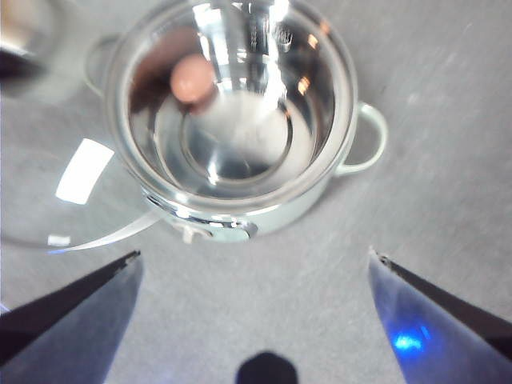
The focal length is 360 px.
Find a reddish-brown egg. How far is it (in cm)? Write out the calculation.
Location: (193, 78)
Edge pixels: (176, 64), (211, 98)
Size in pixels = √((211 - 176)² + (98 - 64)²) = 49 px
Actual size ≈ 5.9 cm
Distance from the camera = focal length · actual size / size in pixels = 360 · 5.9 / 49 = 43.3 cm
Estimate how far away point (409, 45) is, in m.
0.512
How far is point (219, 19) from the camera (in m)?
0.377
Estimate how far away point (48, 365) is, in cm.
7.9
